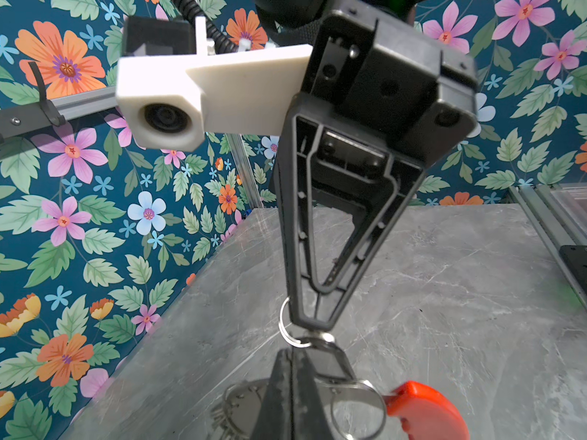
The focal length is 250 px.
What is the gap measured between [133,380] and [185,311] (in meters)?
0.138

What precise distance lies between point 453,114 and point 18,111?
510mm

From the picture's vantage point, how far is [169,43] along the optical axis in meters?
0.109

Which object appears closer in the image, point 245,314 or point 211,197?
point 245,314

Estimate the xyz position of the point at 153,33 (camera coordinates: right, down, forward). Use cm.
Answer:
(-6.1, -7.7, 10.9)

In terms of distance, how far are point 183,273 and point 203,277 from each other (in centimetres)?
5.5

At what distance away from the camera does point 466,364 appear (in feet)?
1.073

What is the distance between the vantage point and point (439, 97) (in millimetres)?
87

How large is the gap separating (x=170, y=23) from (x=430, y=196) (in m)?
0.722

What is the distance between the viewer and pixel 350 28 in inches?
3.49

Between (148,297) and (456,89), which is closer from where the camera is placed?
(456,89)

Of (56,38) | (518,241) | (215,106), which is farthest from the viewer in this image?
(518,241)

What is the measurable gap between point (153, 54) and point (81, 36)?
509mm

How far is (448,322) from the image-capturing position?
1.241 feet

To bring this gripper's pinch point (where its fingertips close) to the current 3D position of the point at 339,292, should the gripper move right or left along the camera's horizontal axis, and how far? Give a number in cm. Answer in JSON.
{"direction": "right", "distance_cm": 1.9}

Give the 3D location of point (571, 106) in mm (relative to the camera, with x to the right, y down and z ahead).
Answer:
(552, -210, 492)

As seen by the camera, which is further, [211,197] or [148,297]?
[211,197]

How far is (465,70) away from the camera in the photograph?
91mm

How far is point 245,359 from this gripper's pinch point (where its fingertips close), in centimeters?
36.2

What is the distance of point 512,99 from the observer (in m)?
0.517

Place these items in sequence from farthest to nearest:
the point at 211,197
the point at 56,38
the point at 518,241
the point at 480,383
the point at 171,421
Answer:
the point at 211,197, the point at 518,241, the point at 56,38, the point at 171,421, the point at 480,383

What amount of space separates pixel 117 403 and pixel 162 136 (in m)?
0.479

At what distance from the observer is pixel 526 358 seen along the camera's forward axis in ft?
1.037

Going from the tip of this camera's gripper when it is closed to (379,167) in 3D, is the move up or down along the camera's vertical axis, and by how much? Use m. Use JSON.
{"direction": "up", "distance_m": 0.073}

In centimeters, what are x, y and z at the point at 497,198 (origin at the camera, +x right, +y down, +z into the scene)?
(51.9, -4.9, 62.7)

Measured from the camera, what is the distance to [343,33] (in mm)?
92

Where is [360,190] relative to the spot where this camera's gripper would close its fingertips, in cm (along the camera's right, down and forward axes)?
(3.2, -6.5, 2.3)
